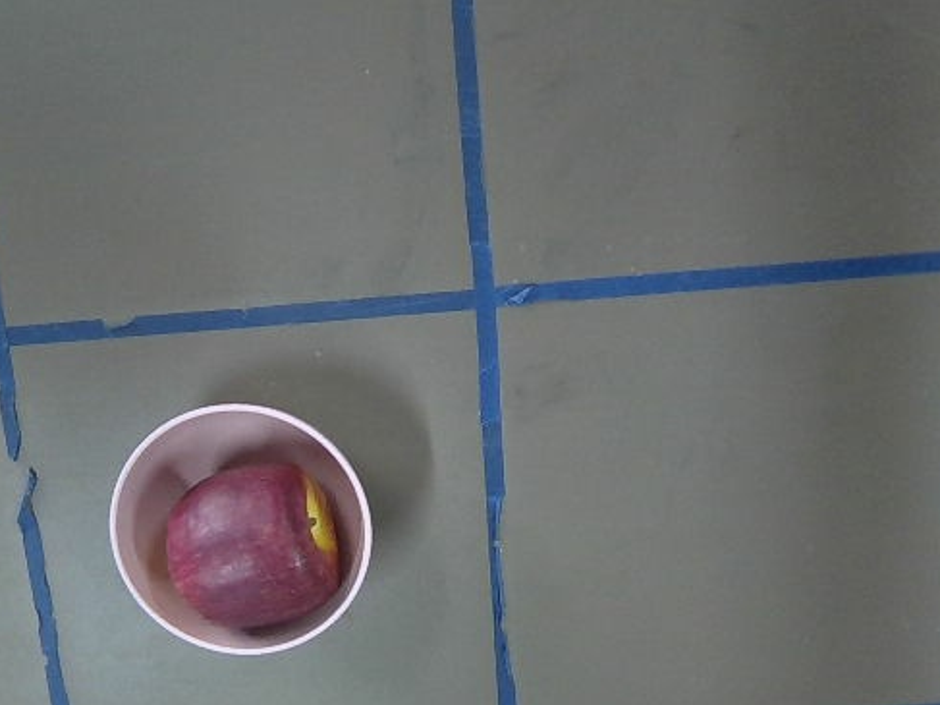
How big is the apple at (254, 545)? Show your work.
True size ≈ 7.6 cm
Opposite edges: (169, 558), (335, 534)
Apparent size = √((335 − 169)² + (558 − 534)²) = 168 px
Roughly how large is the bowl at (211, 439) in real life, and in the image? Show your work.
True size ≈ 11.9 cm
Opposite edges: (110, 529), (371, 529)
Apparent size = 371 − 110 = 261 px
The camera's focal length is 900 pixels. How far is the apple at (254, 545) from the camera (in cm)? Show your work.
Depth = focal length × true size ÷ apparent size = 900 × 7.6 ÷ 168 = 40.7 cm
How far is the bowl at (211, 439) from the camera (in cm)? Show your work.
Depth = focal length × true size ÷ apparent size = 900 × 11.9 ÷ 261 = 41.0 cm
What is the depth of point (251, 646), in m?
0.422
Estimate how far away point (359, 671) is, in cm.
48.0
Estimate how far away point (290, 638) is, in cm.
42.1
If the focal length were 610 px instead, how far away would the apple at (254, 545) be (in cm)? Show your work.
Depth = focal length × true size ÷ apparent size = 610 × 7.6 ÷ 168 = 27.6 cm
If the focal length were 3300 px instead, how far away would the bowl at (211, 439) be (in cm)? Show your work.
Depth = focal length × true size ÷ apparent size = 3300 × 11.9 ÷ 261 = 150.5 cm
